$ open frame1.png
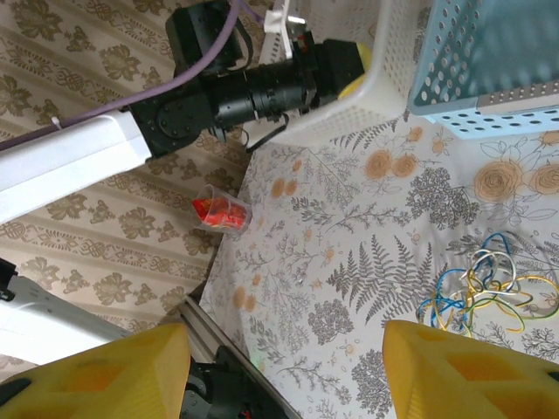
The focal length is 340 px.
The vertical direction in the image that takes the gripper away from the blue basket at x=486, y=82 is down.
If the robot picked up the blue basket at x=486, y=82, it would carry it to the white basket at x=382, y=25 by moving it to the left in the frame.
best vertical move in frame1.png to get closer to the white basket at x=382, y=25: up
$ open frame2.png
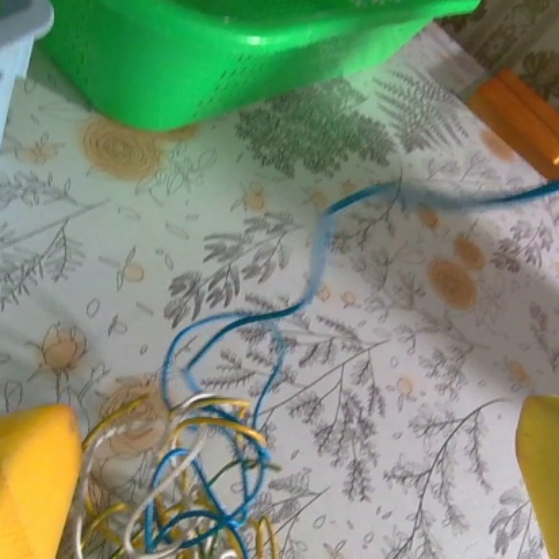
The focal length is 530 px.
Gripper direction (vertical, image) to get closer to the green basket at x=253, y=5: up.
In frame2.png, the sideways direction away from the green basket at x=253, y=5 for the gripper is right.
